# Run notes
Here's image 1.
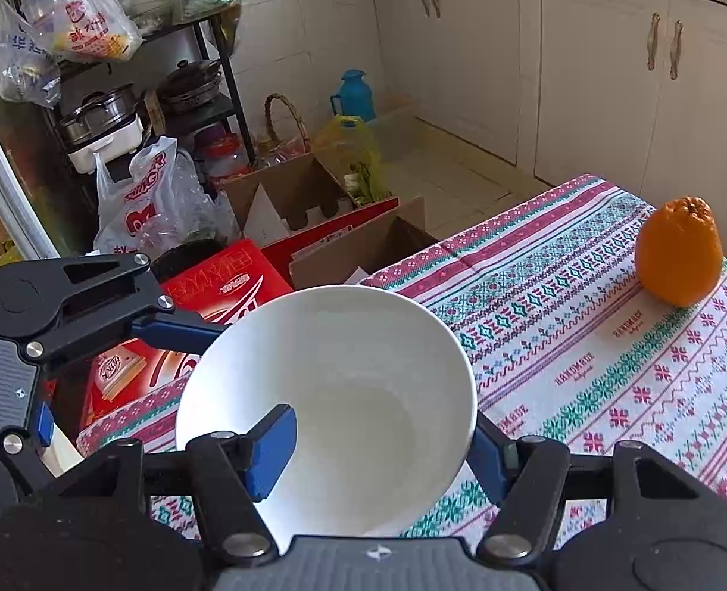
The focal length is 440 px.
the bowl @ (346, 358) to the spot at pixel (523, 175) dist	53 inches
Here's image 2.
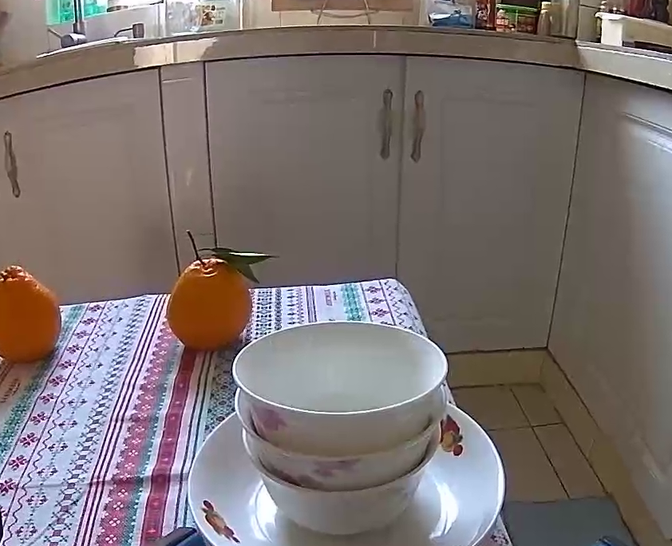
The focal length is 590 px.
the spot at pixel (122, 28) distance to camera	57 inches
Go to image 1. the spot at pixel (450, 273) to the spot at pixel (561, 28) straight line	38 inches
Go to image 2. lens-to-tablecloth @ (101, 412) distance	18 inches
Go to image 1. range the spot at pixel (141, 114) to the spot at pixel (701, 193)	61 inches
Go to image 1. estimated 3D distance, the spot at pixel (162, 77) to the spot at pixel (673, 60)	60 inches
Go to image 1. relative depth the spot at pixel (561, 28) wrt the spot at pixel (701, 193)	5 inches
